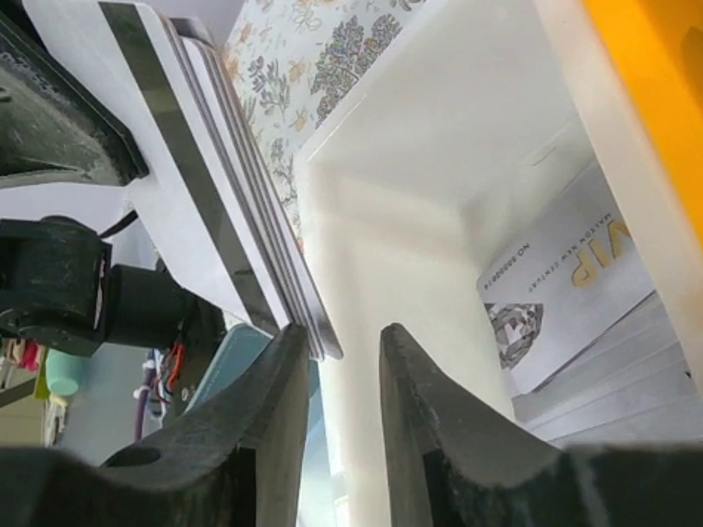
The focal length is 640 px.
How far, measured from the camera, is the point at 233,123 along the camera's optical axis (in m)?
0.116

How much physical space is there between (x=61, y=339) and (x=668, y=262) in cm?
42.6

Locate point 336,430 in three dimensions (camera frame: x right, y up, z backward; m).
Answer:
(-0.004, -0.049, -0.189)

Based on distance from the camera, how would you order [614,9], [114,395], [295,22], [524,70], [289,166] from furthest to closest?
[114,395], [295,22], [289,166], [524,70], [614,9]

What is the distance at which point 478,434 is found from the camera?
8.1 cm

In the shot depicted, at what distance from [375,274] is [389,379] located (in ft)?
0.328

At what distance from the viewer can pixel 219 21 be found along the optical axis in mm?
686

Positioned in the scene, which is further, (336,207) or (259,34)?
(259,34)

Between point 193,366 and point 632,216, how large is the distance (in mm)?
408

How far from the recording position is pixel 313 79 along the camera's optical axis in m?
0.428

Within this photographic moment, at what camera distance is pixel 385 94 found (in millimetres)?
210

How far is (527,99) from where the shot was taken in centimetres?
21.9

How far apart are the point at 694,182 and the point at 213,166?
8.8cm

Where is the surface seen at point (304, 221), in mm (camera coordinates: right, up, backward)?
(-17, 15, -228)

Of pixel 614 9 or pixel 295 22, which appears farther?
pixel 295 22

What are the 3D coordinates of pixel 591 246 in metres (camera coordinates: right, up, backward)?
(0.078, 0.006, -0.208)

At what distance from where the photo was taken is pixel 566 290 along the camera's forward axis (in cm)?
21.2

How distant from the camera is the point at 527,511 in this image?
0.042 metres

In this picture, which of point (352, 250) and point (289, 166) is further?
point (289, 166)

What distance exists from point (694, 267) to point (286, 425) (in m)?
0.074

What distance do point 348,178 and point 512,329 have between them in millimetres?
81

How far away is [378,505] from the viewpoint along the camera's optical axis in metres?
0.178

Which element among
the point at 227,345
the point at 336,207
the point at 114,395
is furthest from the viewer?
the point at 114,395
